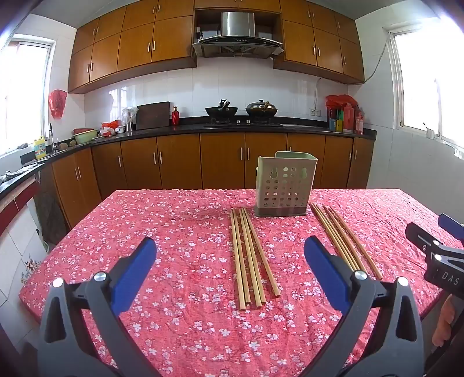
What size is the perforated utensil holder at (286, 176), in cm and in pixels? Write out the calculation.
Physical size: about 15.6 cm
Edge pixels: (284, 216), (287, 151)
Size in the image = sqrt((287 - 284)^2 + (216 - 151)^2) = 65 px
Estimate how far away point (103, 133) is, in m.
1.623
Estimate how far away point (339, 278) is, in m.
0.065
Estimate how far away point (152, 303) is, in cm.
19.2
